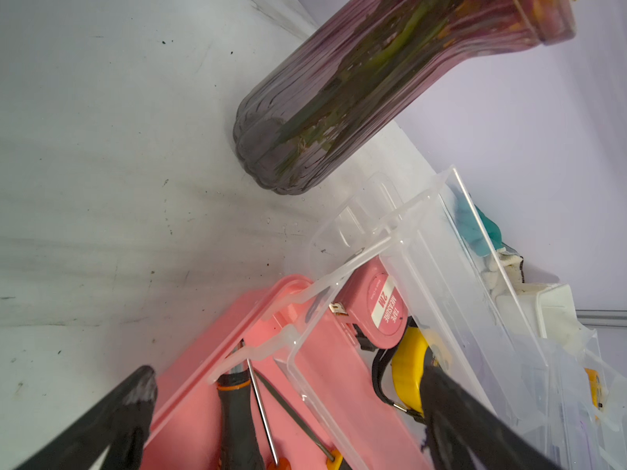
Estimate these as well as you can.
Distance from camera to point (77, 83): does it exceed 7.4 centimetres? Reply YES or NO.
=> YES
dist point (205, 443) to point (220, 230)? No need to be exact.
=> The vector from point (205, 443) to point (220, 230) has a length of 15 centimetres.
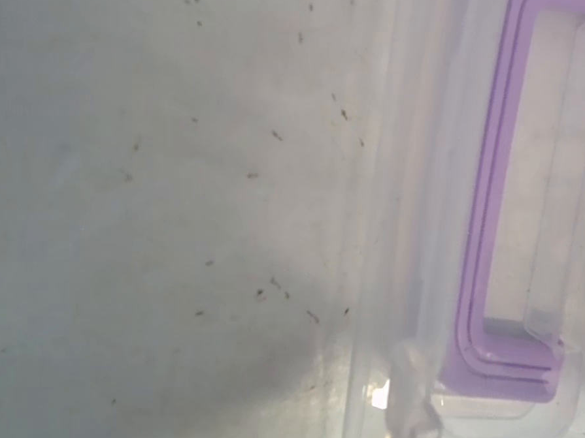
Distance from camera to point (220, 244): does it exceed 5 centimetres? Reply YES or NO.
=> YES
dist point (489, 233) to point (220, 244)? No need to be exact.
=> The vector from point (489, 233) to point (220, 244) has a length of 7 centimetres.
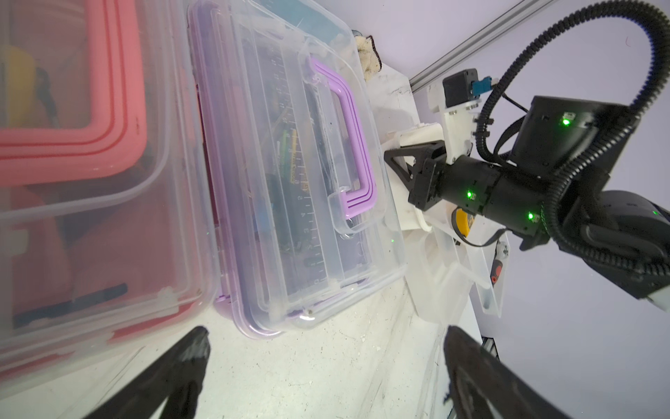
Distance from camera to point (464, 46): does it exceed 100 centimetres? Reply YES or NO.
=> NO
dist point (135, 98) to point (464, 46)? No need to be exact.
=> The vector from point (135, 98) to point (464, 46) has a length of 80 centimetres.
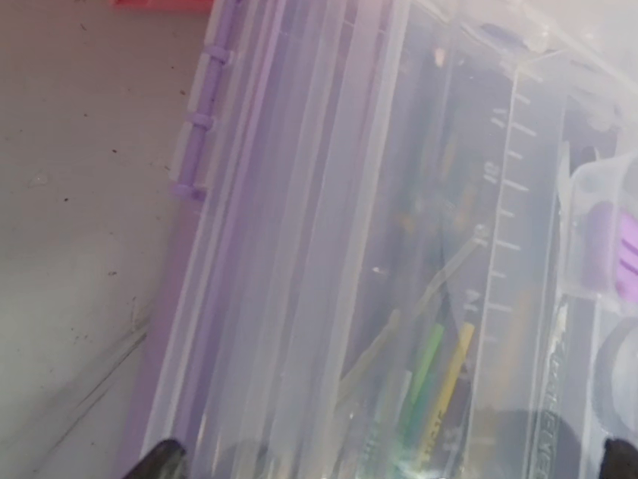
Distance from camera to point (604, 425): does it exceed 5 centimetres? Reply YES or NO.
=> YES
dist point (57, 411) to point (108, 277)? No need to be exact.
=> The vector from point (57, 411) to point (108, 277) has a length of 4 centimetres.
